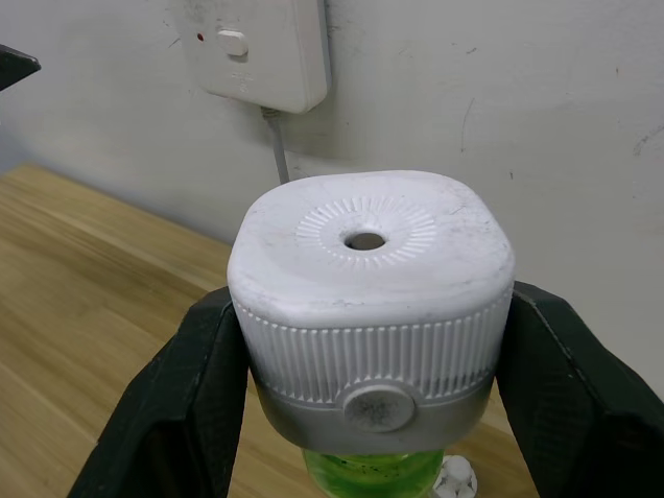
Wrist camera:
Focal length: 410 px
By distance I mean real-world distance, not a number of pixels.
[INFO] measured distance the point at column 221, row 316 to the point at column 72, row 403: 28.6 cm.
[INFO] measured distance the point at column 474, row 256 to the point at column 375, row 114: 16.7 cm.
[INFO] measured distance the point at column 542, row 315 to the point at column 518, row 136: 14.2 cm.
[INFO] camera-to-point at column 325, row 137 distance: 25.2 cm.
